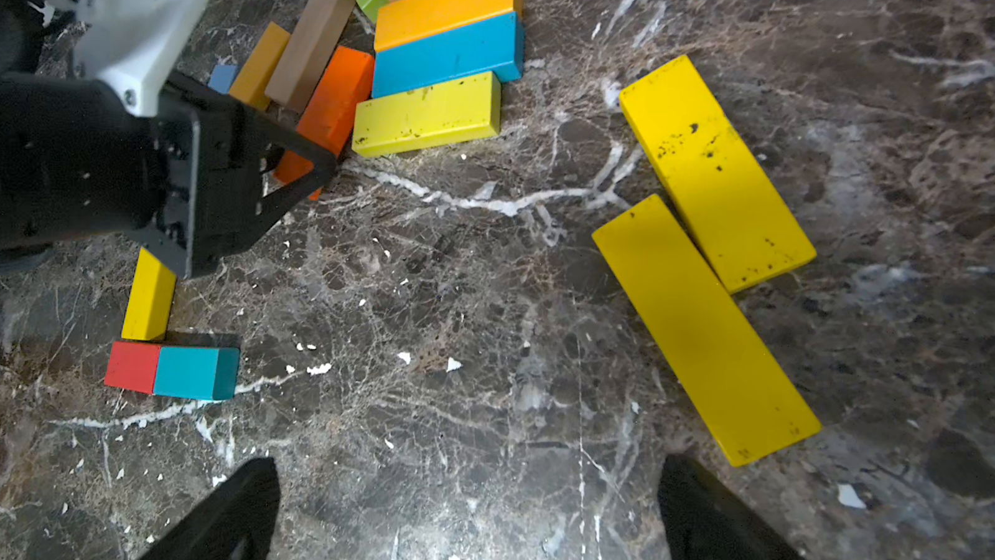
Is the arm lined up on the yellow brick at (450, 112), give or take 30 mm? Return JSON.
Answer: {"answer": false}
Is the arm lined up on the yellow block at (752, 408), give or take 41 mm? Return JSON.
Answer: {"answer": false}
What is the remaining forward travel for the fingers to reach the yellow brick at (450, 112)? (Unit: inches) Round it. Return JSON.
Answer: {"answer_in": 7}
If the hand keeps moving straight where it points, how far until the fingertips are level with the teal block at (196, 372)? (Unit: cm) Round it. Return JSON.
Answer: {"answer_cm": 14}
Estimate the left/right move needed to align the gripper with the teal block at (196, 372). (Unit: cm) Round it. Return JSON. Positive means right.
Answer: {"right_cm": -17}
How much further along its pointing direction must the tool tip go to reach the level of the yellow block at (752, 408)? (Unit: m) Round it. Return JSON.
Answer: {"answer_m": 0.04}
